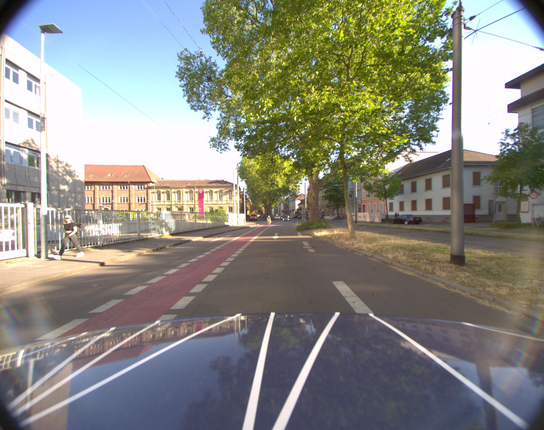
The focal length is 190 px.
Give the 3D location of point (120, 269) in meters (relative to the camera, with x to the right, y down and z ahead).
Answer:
(-5.35, 1.83, 6.72)

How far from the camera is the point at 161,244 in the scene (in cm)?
1197

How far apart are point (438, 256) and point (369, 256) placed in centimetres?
201

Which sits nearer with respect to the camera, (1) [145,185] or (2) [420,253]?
(2) [420,253]

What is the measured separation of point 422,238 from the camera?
12.6m

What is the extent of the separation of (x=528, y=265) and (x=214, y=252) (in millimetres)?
10720

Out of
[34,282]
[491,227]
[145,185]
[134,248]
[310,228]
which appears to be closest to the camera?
[34,282]

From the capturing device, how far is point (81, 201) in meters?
29.9

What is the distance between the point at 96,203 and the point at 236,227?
49019mm

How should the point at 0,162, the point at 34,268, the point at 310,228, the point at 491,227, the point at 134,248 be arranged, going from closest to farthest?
the point at 34,268, the point at 134,248, the point at 310,228, the point at 491,227, the point at 0,162

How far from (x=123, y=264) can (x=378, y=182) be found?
1551 inches

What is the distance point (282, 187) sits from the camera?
60969 millimetres

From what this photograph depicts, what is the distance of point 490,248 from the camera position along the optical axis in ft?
29.1

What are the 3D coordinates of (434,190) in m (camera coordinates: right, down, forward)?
(25.06, -4.16, 29.64)

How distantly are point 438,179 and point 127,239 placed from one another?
129ft

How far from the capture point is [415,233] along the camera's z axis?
1553cm

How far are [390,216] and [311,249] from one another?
37.8m

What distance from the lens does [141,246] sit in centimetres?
1098

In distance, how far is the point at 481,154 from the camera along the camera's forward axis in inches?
1162

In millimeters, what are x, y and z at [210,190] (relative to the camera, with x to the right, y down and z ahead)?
(-17909, -7541, 54479)

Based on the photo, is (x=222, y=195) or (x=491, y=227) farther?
(x=222, y=195)

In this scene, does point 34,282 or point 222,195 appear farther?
point 222,195

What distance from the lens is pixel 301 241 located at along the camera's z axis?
1187 cm
